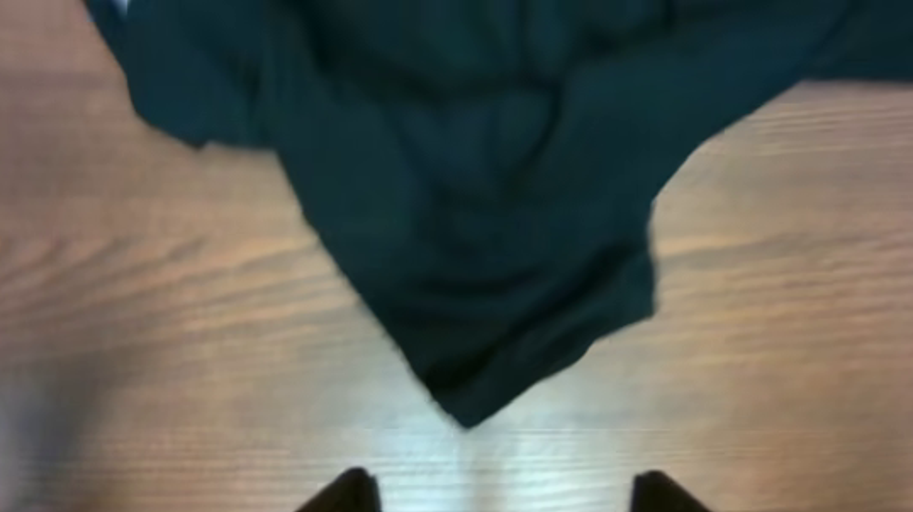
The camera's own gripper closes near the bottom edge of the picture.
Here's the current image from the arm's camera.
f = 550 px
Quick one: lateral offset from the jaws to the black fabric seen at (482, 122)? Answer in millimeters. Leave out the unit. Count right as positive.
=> -13
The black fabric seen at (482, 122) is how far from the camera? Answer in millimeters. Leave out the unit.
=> 305
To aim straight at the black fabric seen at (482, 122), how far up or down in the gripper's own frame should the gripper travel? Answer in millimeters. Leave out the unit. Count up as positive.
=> +33
